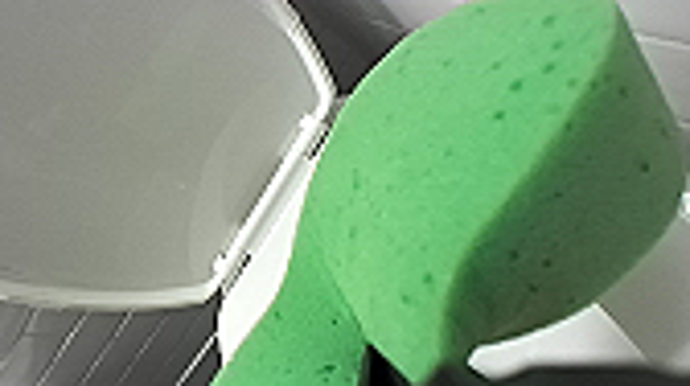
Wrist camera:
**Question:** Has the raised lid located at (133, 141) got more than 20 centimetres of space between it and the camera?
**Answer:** Yep.

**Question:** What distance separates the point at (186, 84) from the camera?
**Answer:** Approximately 33.3 centimetres.

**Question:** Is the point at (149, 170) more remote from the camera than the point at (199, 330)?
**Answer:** Nope.

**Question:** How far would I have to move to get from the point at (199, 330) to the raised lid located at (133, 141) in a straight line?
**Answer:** Approximately 67.9 centimetres.

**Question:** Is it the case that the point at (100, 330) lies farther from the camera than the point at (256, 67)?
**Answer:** Yep.

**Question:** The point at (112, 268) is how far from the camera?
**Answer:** Approximately 36.2 centimetres.

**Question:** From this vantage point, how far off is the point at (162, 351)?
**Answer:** Approximately 85.2 centimetres.

